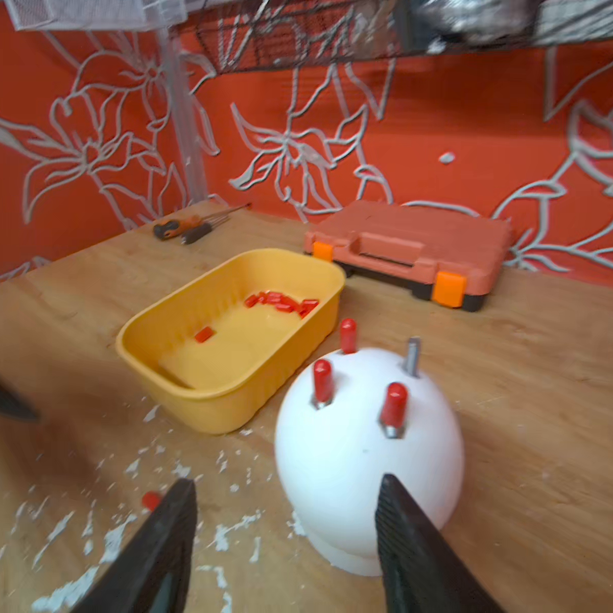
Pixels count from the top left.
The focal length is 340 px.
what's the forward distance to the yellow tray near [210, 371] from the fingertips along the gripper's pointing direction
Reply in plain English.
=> About 248 mm, forward only.
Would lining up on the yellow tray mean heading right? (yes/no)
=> No
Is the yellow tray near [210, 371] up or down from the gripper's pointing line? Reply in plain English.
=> It's down.
